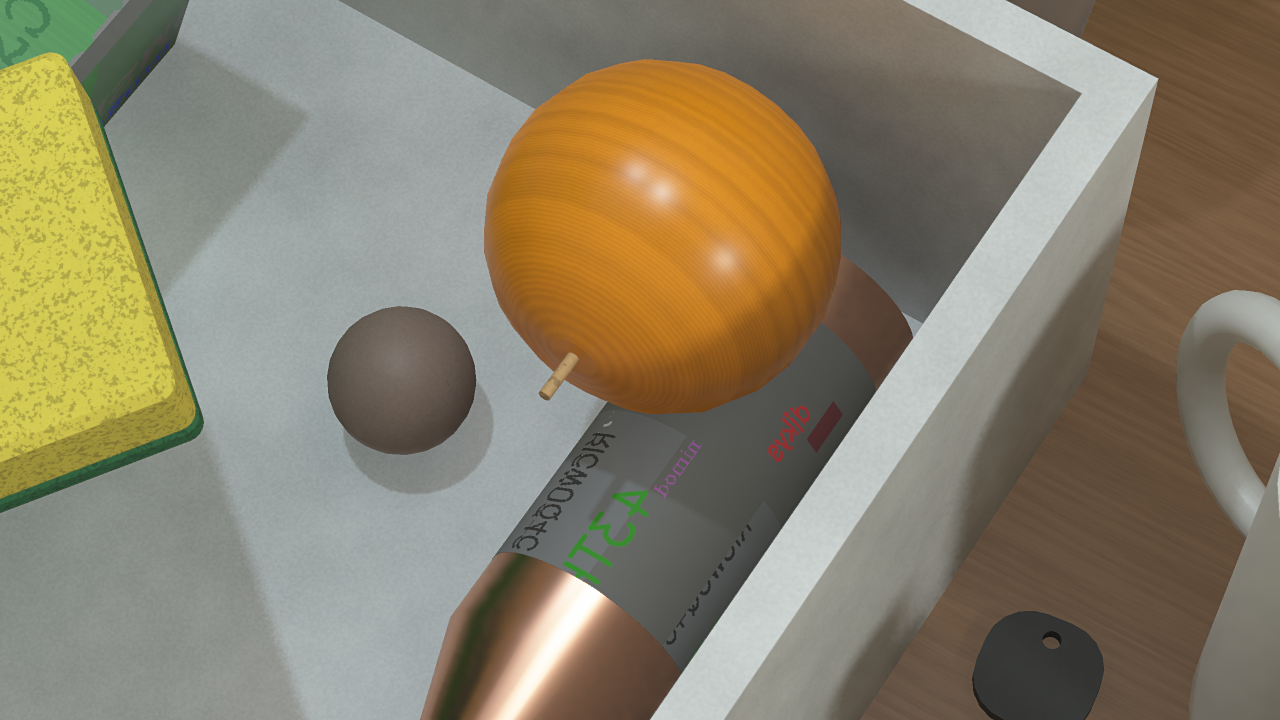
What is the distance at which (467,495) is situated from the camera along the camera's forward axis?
63.0 centimetres

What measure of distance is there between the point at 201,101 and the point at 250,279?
4.9cm

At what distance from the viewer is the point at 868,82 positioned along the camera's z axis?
57.6 cm

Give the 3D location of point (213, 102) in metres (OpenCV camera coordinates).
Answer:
(-0.099, -0.060, 0.677)

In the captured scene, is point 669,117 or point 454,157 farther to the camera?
point 454,157

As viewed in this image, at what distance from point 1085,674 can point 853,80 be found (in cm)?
13.4

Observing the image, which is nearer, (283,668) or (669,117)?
(669,117)

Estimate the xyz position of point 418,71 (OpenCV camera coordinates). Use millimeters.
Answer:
(-51, -67, 680)

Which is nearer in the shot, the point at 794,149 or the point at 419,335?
the point at 794,149

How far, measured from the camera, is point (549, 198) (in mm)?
541

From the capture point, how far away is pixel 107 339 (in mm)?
517

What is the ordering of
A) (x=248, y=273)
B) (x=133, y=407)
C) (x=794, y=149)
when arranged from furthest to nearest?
(x=248, y=273)
(x=794, y=149)
(x=133, y=407)

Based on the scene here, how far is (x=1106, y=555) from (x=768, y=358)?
11.2cm

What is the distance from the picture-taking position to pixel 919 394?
50.8cm

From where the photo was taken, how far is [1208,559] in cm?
62.2

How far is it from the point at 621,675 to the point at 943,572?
0.08m

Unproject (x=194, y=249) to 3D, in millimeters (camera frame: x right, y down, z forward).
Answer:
(-100, -25, 660)

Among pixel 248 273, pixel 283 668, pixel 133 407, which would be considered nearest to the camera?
pixel 133 407

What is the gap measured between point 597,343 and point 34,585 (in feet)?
0.50

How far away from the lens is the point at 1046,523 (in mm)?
627

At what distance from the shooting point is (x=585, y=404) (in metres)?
0.64

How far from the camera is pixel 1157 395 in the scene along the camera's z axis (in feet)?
2.10

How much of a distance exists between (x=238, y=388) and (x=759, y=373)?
14.2 centimetres
